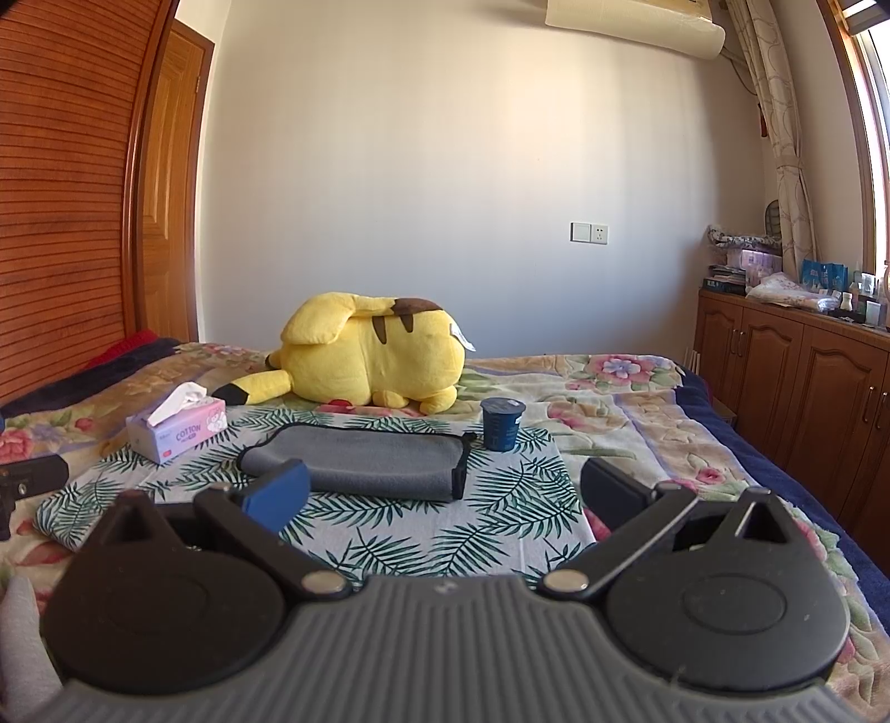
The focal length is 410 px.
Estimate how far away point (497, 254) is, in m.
1.743
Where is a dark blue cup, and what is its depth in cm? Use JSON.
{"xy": [502, 424], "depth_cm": 59.6}
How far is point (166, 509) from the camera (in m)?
0.075
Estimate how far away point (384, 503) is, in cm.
46.0
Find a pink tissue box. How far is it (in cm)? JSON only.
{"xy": [178, 430], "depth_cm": 50.5}
